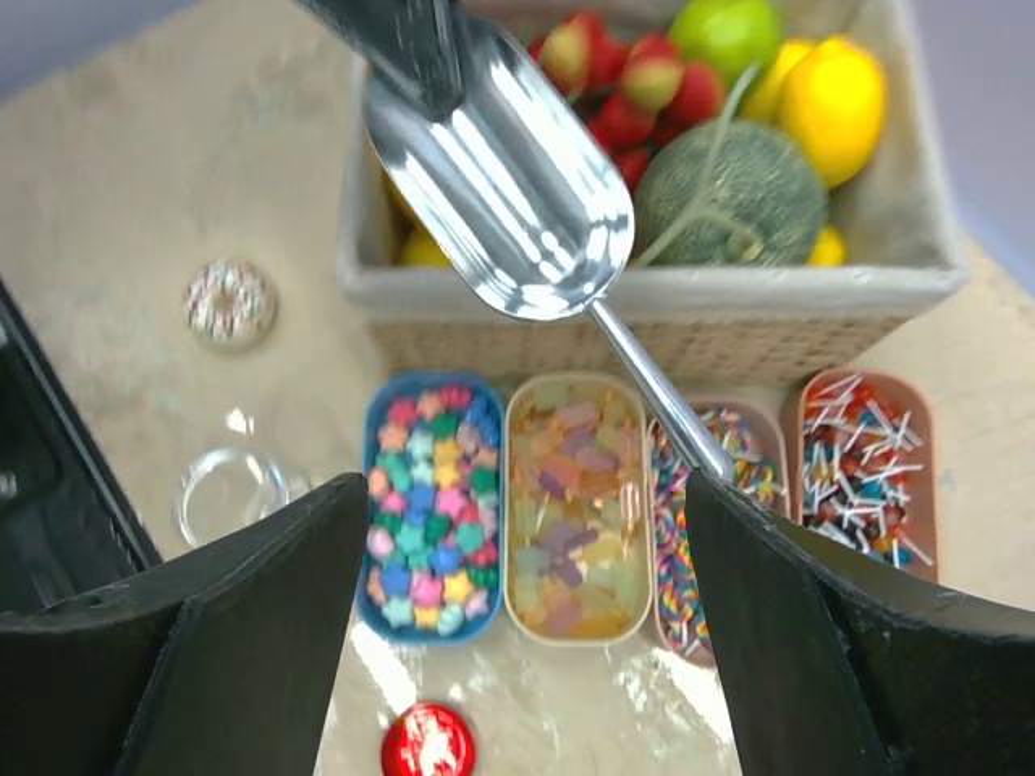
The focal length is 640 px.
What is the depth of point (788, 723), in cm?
8.7
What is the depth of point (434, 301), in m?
0.35
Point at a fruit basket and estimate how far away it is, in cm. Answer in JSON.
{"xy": [731, 324], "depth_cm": 40.1}
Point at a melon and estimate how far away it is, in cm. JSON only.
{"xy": [760, 206], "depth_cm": 36.9}
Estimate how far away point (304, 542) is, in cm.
10.2
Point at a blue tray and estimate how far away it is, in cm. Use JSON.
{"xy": [411, 383], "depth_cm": 48.0}
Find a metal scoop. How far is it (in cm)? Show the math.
Pixel: (502, 170)
Edge pixels: (464, 277), (615, 169)
Apparent size = √((615 − 464)² + (277 − 169)²) = 186 px
Real size ≈ 5.9 cm
Distance = focal length × real size ÷ apparent size = 640 × 5.9 ÷ 186 = 20.3 cm
